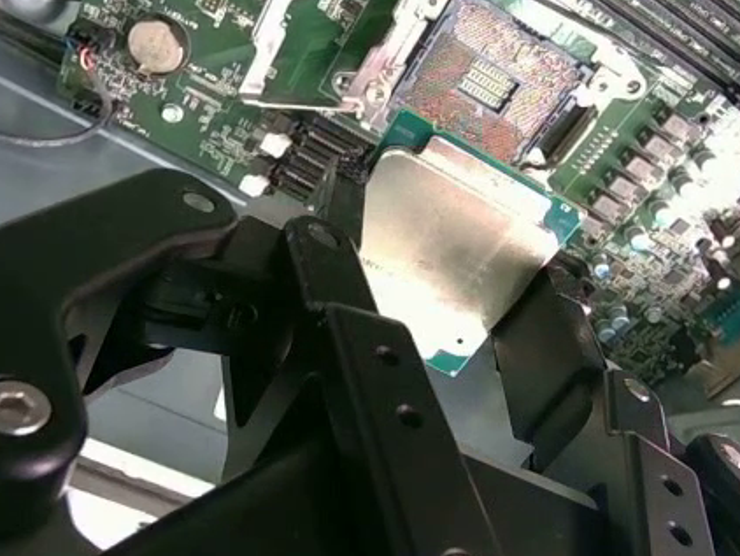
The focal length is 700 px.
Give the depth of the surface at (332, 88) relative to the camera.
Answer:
Approximately 26.6 centimetres.
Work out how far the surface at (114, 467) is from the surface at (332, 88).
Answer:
Approximately 15.9 centimetres.
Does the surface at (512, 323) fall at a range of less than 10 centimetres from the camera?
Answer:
No.
